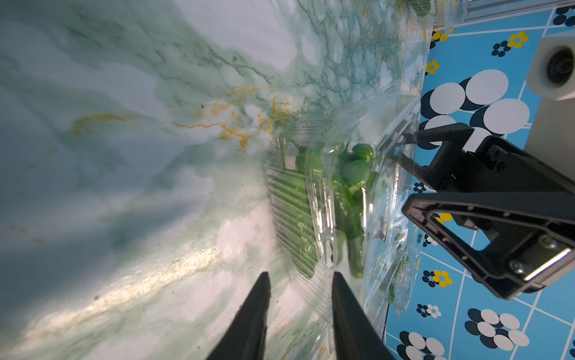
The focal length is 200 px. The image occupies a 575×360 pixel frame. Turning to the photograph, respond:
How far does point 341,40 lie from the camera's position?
7.43 inches

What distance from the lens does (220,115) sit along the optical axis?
0.108 m

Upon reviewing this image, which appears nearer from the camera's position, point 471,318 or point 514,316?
point 514,316

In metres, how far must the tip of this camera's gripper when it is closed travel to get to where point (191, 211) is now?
0.063

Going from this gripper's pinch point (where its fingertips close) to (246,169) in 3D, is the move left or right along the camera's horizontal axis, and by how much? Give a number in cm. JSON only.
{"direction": "left", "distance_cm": 3.2}

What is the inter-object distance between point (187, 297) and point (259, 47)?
5.50 inches

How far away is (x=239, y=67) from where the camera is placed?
11.2 centimetres

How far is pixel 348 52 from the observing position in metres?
0.204

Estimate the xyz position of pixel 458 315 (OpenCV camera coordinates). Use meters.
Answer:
(0.458, 0.388, 0.571)

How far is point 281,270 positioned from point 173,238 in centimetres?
10.4

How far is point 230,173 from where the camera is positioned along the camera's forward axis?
0.390 feet

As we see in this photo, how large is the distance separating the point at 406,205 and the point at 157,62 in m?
0.150

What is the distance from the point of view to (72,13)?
0.210 ft

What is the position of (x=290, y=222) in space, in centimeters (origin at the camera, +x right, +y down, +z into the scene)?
(-0.4, 3.4, 14.2)

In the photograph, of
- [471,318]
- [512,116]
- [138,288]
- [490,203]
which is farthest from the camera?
[471,318]

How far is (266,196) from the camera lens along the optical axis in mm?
146

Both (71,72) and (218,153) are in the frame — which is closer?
(71,72)

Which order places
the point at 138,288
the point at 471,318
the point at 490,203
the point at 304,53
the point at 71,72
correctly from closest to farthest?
the point at 71,72
the point at 138,288
the point at 490,203
the point at 304,53
the point at 471,318

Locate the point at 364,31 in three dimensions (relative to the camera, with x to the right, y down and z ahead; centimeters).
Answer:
(7.4, -14.2, 22.1)

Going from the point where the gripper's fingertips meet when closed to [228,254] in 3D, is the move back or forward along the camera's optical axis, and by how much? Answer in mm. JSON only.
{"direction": "forward", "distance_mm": 32}

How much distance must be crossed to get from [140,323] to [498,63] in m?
0.746

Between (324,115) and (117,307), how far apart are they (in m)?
0.173

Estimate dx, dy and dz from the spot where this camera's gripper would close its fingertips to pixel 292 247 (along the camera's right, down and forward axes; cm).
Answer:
(-0.3, 0.5, 6.0)

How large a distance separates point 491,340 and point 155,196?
0.838 m

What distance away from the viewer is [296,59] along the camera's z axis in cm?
14.6

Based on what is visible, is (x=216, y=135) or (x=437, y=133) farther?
(x=437, y=133)

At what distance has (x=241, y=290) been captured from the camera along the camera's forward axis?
14.2cm
